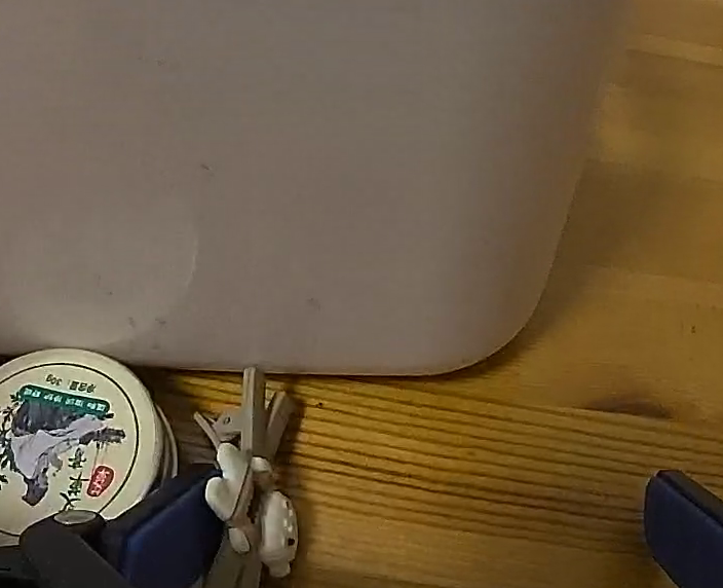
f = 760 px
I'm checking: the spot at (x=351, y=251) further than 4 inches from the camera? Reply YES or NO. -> YES
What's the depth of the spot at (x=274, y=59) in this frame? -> roughly 10.2 centimeters
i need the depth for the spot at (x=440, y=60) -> roughly 10.2 centimeters
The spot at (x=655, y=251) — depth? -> roughly 21.1 centimeters
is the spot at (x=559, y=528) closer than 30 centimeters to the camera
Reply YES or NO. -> YES
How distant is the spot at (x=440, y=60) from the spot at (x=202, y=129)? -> roughly 3.7 centimeters
